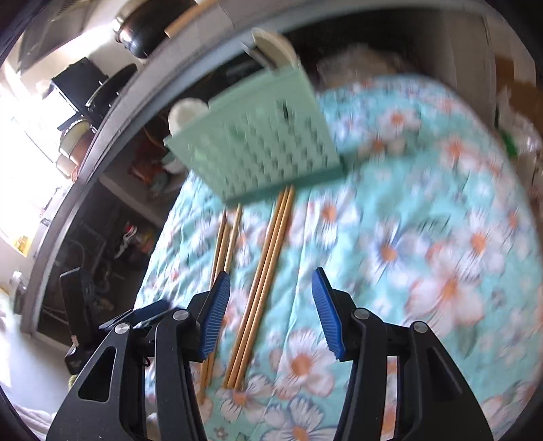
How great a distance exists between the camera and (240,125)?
19.9 centimetres

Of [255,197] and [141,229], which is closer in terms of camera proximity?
[255,197]

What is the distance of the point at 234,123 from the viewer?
0.651 feet

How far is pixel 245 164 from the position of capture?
0.243 metres

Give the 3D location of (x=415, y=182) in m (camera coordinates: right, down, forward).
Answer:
(0.145, -0.041, 0.167)

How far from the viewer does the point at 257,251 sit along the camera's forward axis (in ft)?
0.778

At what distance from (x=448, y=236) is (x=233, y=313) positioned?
224 millimetres

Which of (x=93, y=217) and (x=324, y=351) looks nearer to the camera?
(x=324, y=351)

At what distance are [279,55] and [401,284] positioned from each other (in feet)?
0.749

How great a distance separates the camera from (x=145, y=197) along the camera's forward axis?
98.3 cm

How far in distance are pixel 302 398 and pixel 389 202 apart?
19.3 centimetres

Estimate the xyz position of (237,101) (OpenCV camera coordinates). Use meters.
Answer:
(-0.031, -0.119, 0.176)

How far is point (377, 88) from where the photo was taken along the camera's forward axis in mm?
293

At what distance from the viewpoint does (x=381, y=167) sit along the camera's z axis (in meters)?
0.199

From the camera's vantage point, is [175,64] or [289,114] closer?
[289,114]

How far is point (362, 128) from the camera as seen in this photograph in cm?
25.1

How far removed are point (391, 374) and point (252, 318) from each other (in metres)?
0.140

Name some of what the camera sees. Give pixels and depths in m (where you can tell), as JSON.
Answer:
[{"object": "black pot", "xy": [142, 34]}, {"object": "holder", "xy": [257, 142], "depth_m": 0.216}]
